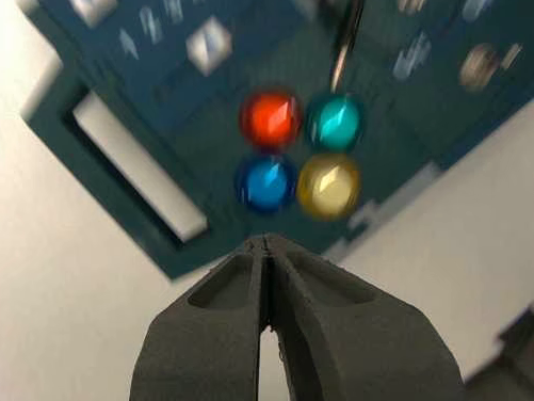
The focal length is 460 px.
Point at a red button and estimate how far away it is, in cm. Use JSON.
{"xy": [271, 112], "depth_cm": 23.2}
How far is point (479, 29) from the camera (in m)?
0.24
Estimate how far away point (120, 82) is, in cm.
23.5
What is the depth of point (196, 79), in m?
0.24
